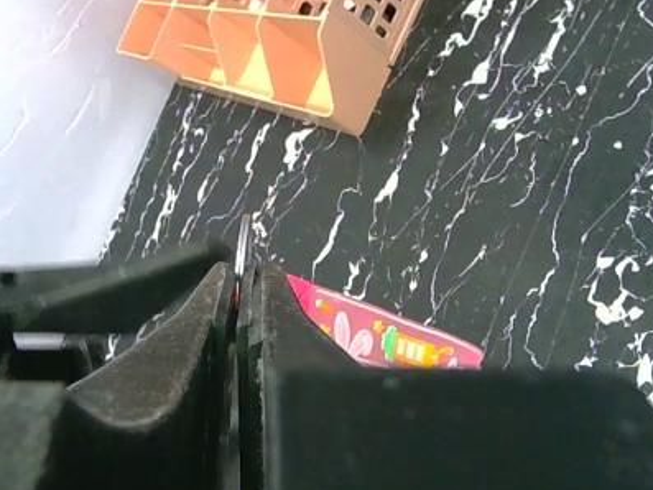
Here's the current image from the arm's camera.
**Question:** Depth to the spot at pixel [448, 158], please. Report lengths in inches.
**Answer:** 19.0 in

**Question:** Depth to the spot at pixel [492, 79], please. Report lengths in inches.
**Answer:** 18.8 in

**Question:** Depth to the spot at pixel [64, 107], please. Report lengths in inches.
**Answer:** 28.5 in

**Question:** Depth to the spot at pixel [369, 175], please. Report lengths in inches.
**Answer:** 20.8 in

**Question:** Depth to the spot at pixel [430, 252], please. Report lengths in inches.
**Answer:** 18.6 in

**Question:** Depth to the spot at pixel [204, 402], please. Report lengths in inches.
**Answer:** 3.4 in

